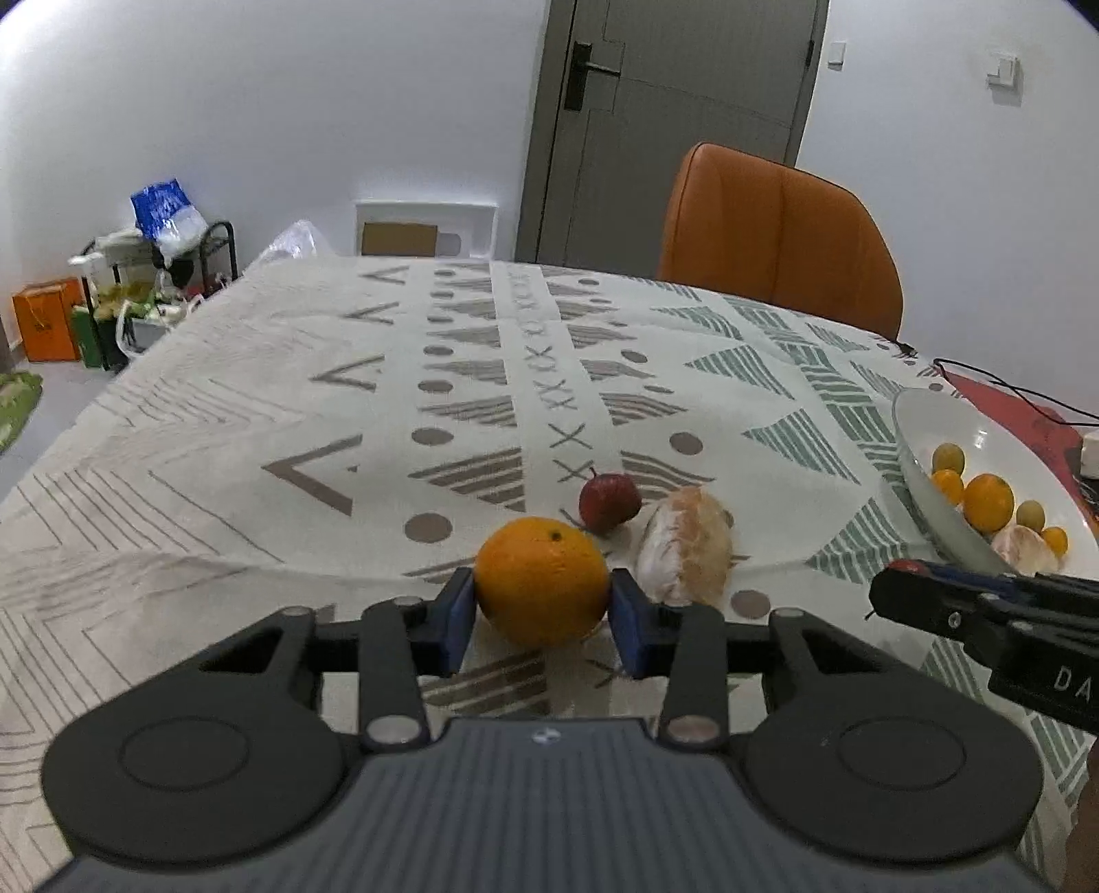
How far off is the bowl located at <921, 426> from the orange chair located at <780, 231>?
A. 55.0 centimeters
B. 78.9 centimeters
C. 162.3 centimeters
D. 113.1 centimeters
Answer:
A.
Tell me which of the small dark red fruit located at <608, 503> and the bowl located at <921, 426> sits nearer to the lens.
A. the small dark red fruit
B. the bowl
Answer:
A.
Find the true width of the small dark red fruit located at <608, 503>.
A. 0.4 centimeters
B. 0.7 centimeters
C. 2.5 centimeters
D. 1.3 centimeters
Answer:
C.
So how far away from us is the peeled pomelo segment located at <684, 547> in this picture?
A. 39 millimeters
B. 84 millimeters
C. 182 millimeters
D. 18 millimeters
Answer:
C.
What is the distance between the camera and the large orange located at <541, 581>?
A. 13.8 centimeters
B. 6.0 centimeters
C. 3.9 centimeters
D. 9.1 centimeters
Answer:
A.
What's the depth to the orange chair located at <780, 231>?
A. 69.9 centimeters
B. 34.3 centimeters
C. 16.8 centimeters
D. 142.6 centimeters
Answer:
A.
